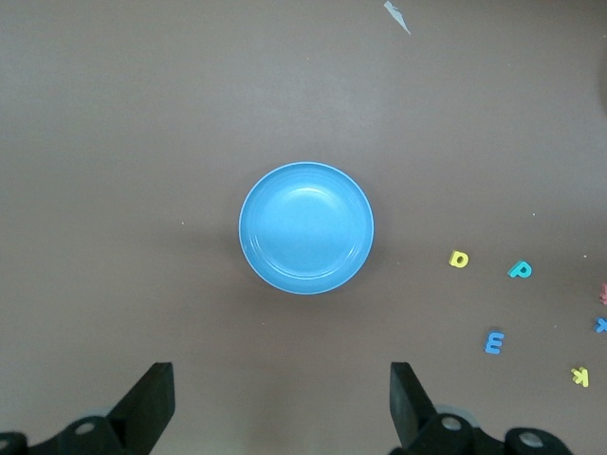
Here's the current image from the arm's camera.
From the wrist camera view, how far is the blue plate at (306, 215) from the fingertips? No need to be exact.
16 inches

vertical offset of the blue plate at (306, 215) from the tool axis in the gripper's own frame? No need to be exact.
up 2 inches

